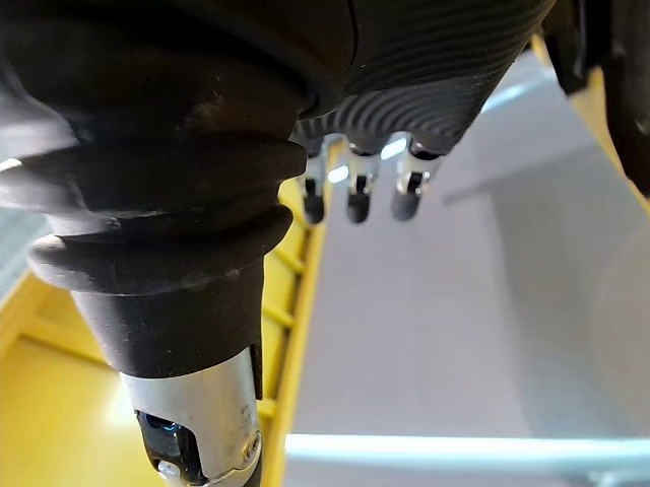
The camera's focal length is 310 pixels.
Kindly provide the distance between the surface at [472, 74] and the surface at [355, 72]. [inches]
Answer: ~1.2 inches
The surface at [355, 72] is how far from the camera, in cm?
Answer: ~7.3 centimetres
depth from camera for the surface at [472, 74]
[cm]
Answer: ~7.9 centimetres
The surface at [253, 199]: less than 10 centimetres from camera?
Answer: yes
